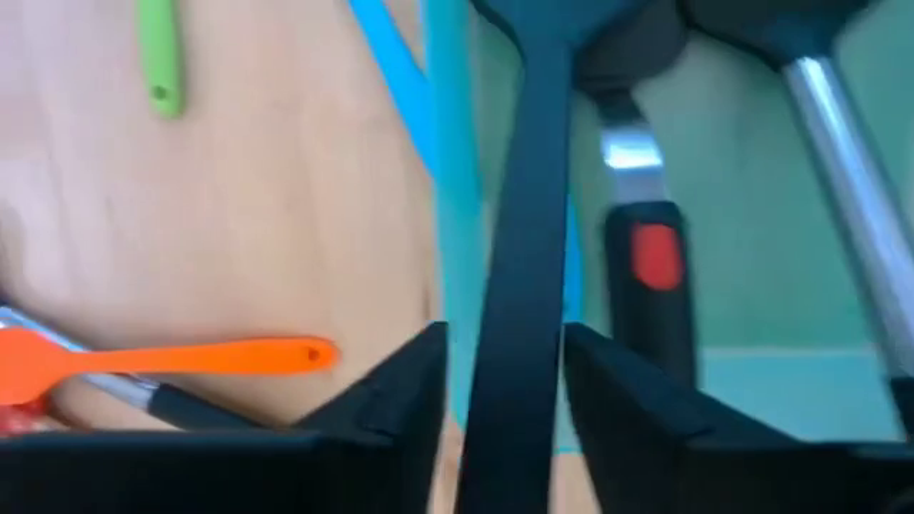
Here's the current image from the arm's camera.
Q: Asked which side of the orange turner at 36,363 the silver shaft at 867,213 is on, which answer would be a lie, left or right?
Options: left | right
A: left
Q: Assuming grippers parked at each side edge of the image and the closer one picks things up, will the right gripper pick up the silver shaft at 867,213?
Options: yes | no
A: yes
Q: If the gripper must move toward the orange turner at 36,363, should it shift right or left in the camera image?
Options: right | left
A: left
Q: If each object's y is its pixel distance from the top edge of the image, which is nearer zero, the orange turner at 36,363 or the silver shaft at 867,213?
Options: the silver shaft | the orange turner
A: the silver shaft
